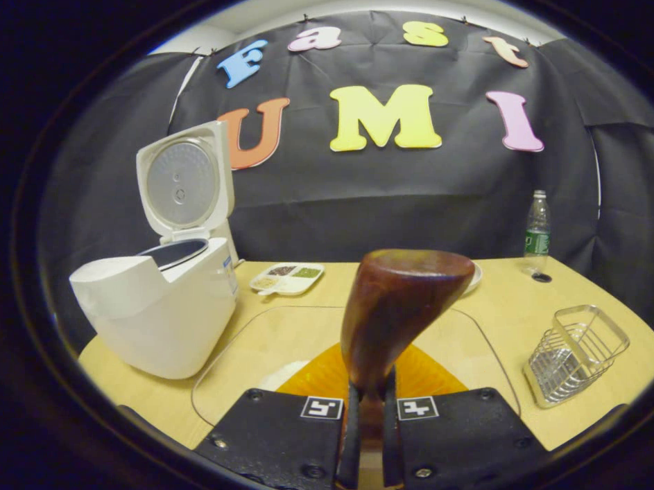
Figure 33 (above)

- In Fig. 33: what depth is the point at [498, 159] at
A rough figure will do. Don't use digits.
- forty-nine centimetres
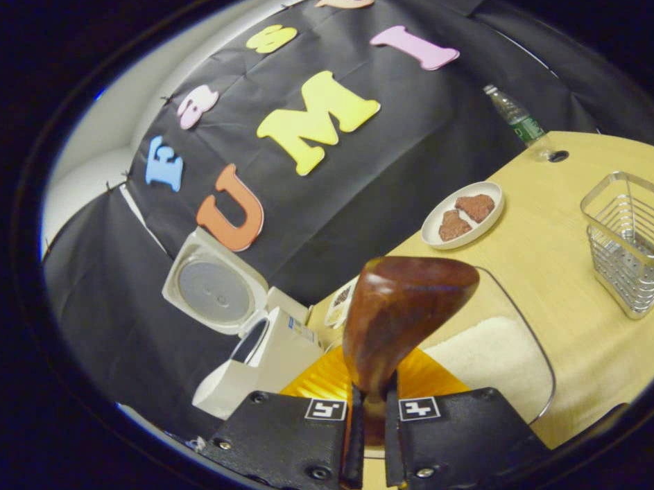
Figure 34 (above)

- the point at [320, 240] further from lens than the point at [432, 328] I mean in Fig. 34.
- yes
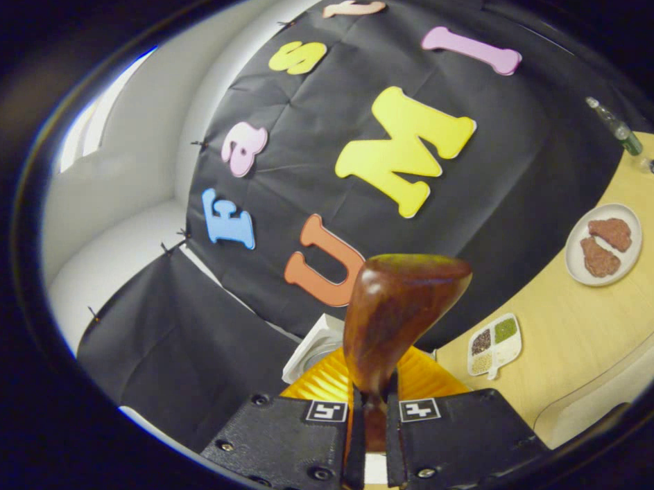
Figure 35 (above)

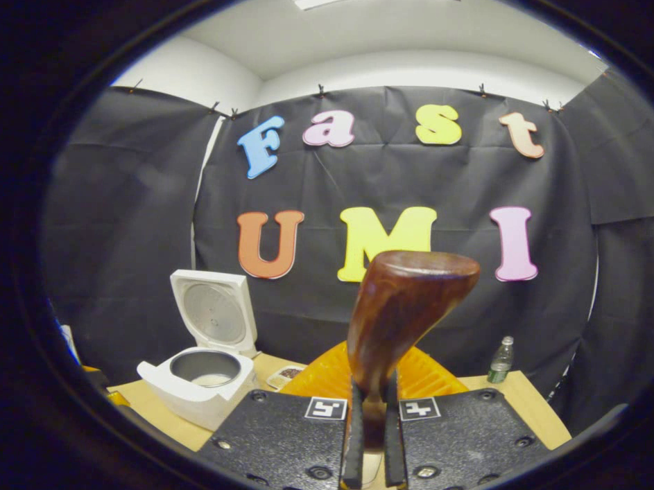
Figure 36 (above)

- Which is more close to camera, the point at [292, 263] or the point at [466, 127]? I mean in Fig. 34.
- the point at [466, 127]
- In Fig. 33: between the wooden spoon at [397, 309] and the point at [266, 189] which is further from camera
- the point at [266, 189]
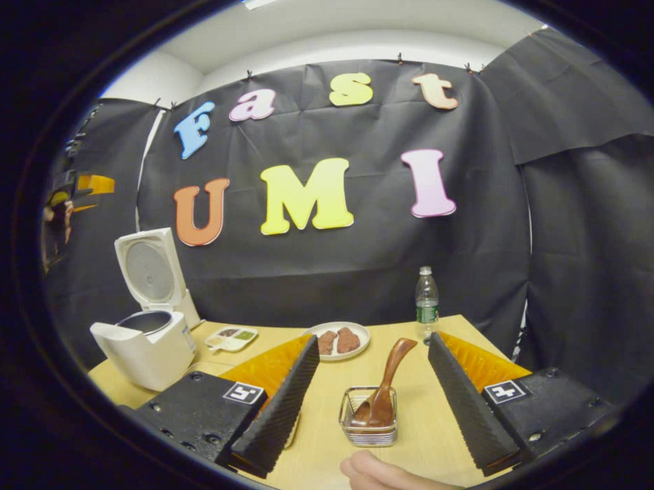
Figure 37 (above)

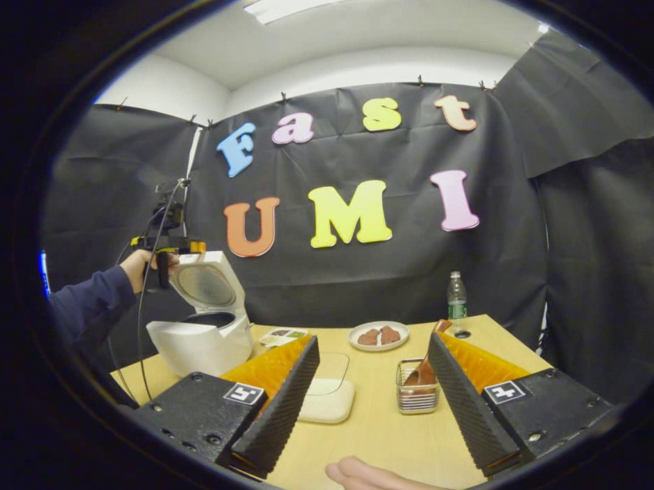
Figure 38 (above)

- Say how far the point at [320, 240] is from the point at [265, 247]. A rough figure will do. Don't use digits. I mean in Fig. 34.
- twenty-one centimetres
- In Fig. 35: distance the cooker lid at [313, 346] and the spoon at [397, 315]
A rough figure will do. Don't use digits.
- thirty-one centimetres
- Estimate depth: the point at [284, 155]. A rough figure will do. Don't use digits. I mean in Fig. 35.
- sixty-seven centimetres
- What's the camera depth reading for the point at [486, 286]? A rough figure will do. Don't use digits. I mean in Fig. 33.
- thirty-six centimetres
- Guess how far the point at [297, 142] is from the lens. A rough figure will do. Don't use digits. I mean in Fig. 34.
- sixty-four centimetres
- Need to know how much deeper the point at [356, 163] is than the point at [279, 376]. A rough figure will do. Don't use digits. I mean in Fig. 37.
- sixty-eight centimetres
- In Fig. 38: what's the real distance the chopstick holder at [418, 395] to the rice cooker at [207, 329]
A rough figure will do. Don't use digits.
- forty-four centimetres
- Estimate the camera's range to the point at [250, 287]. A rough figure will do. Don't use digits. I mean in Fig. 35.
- eighty-nine centimetres
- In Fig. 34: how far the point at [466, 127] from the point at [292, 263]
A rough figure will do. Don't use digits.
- seventy-seven centimetres
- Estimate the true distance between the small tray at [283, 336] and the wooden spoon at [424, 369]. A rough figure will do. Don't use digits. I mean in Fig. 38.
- fifty-eight centimetres
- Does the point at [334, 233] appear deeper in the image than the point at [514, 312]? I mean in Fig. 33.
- yes
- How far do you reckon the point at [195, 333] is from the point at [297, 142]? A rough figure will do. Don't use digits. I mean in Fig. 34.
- ninety centimetres
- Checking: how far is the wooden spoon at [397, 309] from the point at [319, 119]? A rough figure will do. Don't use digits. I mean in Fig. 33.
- seventy-four centimetres
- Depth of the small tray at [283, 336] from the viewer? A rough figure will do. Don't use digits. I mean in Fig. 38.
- seventy-five centimetres
